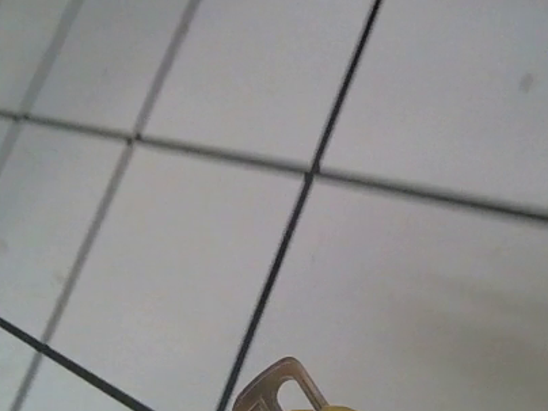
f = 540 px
nearer of the spot at (455, 117) and the spot at (69, 232): The spot at (455, 117)
nearer of the spot at (380, 360) and the spot at (413, 50): The spot at (380, 360)
nearer of the spot at (305, 244) and the spot at (6, 174): The spot at (305, 244)
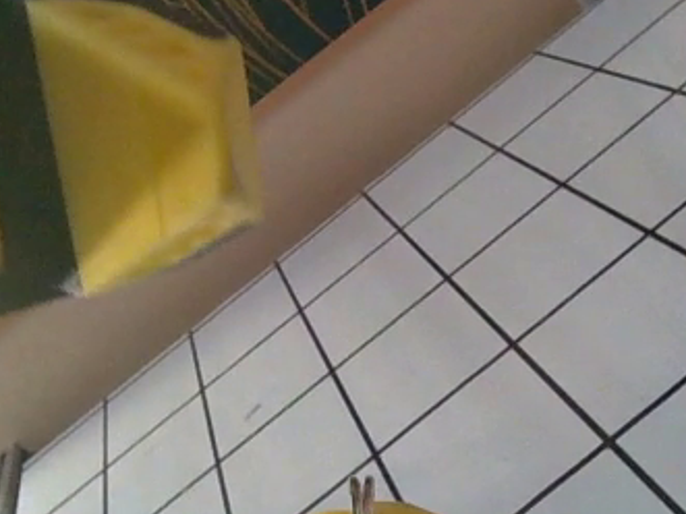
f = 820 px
nearer of the spot at (421, 69) and the spot at (678, 245): The spot at (678, 245)
nearer of the spot at (71, 405) and the spot at (343, 299): The spot at (343, 299)
nearer of the spot at (380, 7) and the spot at (156, 436): The spot at (156, 436)
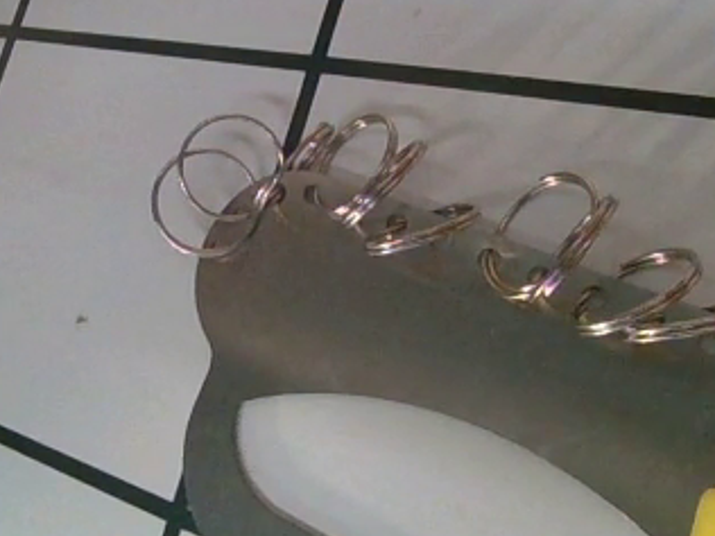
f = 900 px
nearer of the spot at (320, 331) and the spot at (89, 206): The spot at (320, 331)
nearer of the spot at (440, 353) and the spot at (57, 428): The spot at (440, 353)
nearer of the spot at (220, 173) and the spot at (1, 111): The spot at (220, 173)
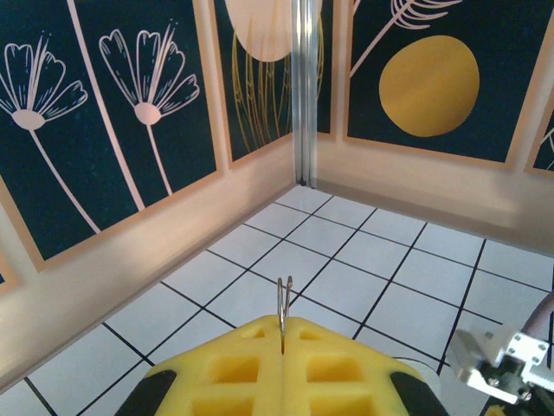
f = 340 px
nearer of the spot at (23, 164) and the spot at (531, 281): The spot at (23, 164)
nearer of the spot at (208, 381) and the spot at (37, 226): The spot at (208, 381)
nearer of the spot at (151, 68) and the spot at (512, 344): The spot at (512, 344)
